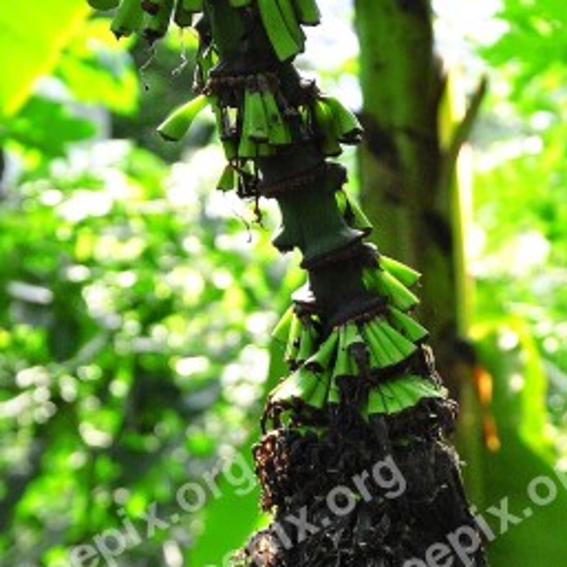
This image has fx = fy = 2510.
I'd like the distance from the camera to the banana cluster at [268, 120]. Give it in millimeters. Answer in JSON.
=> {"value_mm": 1120}
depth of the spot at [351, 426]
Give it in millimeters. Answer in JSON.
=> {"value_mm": 1151}
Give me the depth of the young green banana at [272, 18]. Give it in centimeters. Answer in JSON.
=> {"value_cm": 112}
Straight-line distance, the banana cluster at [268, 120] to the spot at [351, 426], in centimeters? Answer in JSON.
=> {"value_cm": 14}
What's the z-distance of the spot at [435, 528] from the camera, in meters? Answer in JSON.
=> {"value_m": 1.16}
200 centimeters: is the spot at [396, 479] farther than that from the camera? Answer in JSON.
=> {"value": false}
